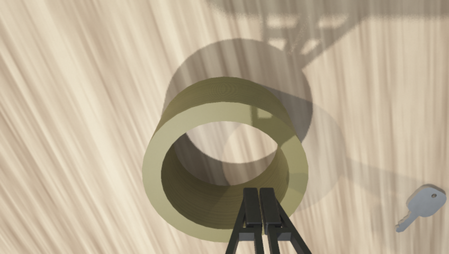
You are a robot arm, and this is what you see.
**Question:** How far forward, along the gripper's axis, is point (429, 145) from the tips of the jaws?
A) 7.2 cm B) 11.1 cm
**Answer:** A

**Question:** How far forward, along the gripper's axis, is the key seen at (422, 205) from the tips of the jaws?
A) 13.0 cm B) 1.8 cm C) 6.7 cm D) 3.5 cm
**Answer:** C

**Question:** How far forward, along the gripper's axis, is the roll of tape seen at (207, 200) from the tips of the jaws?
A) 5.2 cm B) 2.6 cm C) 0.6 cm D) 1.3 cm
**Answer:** A

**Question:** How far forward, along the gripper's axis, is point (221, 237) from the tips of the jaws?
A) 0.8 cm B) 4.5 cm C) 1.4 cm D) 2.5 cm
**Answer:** D

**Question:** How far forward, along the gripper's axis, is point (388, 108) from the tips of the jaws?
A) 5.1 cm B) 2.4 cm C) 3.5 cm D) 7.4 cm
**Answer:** D

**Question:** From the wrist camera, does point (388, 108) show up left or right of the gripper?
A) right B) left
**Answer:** A

